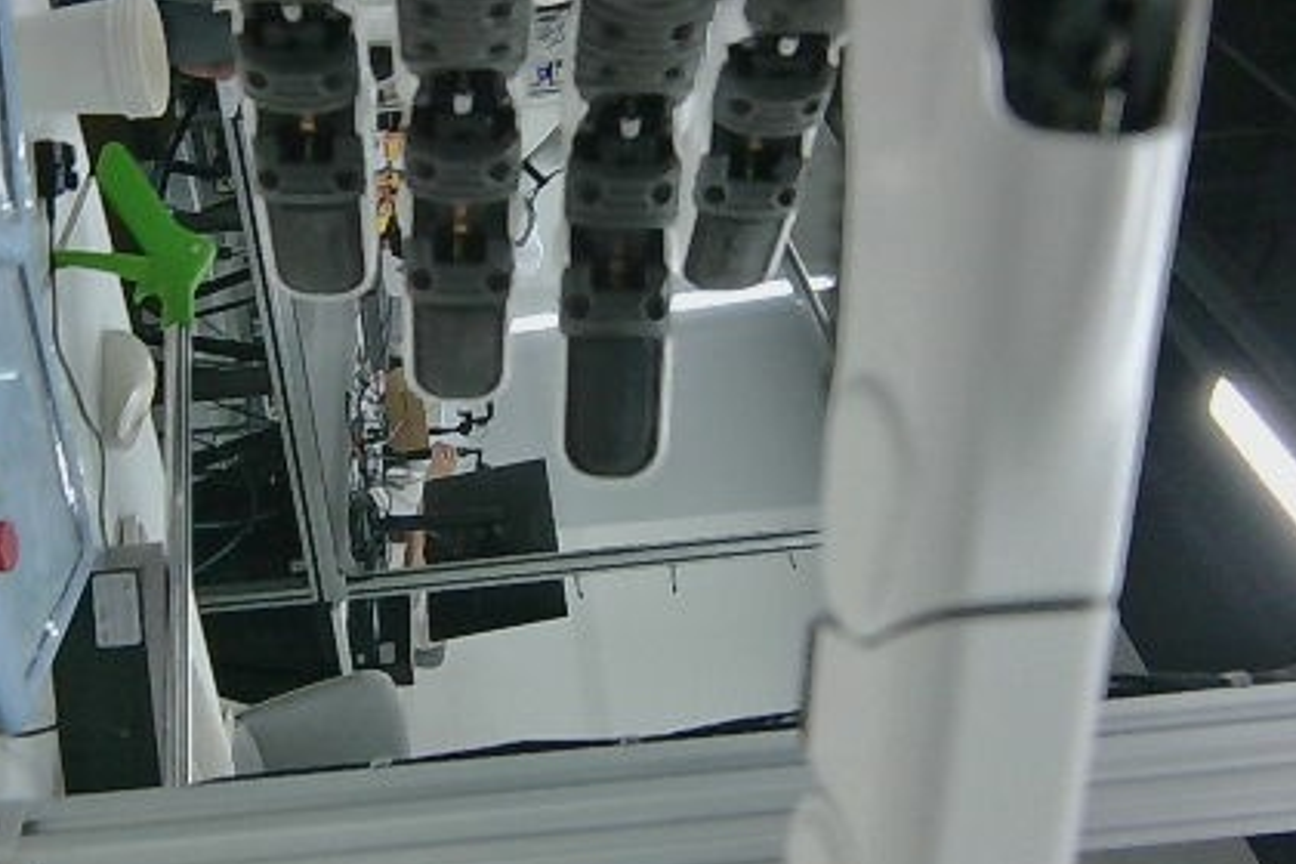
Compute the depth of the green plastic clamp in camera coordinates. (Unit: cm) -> 110.6
